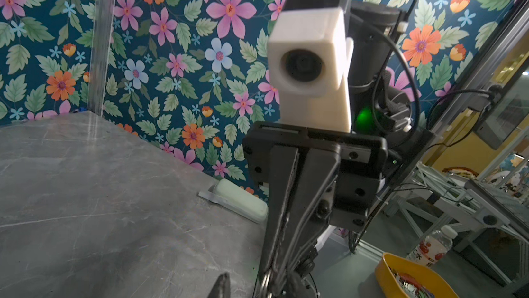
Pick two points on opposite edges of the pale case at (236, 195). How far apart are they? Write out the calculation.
True span ≈ 7.0 cm
Edge pixels: (230, 210), (240, 188)
Span in the image = sqrt((240 - 230)^2 + (210 - 188)^2) = 24 px
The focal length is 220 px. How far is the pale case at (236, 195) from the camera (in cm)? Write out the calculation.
Distance from the camera = focal length * true span / span in the image = 220 * 7.0 / 24 = 64.2 cm
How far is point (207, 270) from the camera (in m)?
0.454
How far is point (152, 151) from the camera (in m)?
0.704
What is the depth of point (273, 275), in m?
0.110
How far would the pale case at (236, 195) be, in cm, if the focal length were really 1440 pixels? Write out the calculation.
Distance from the camera = focal length * true span / span in the image = 1440 * 7.0 / 24 = 420.0 cm
